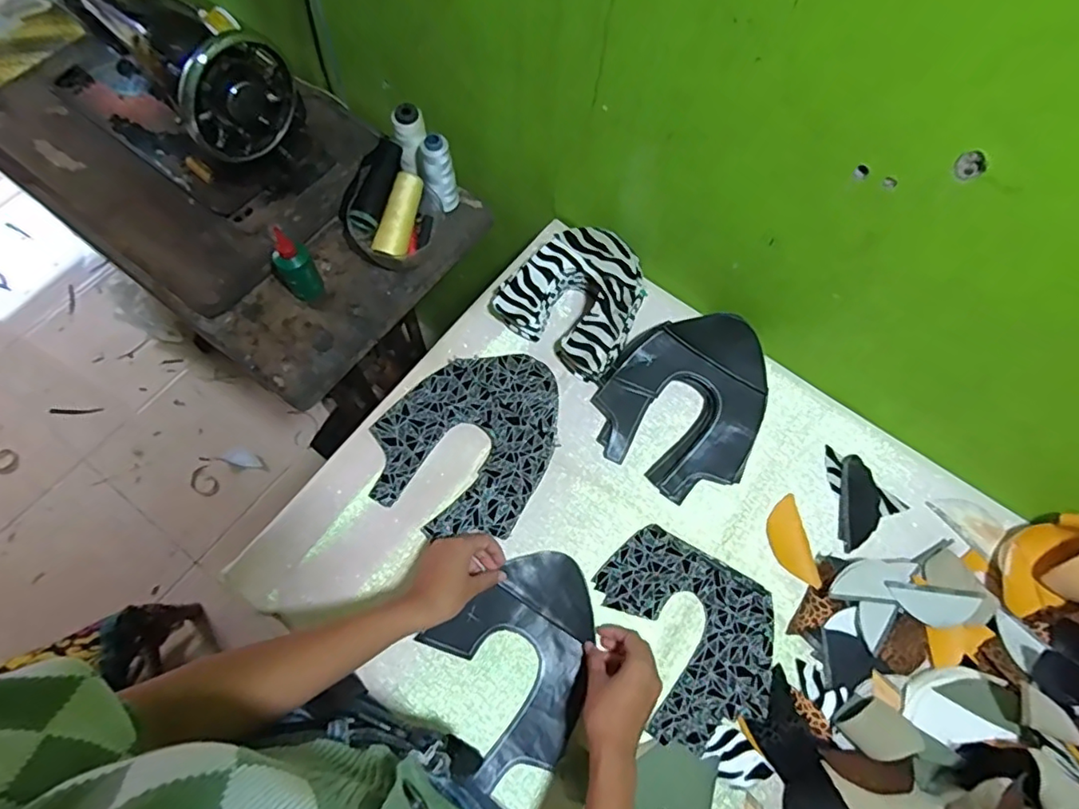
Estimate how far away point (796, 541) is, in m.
0.654
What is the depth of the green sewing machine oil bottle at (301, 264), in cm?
71.2
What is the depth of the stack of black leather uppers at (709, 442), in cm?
69.3
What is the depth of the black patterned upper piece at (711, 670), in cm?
61.8
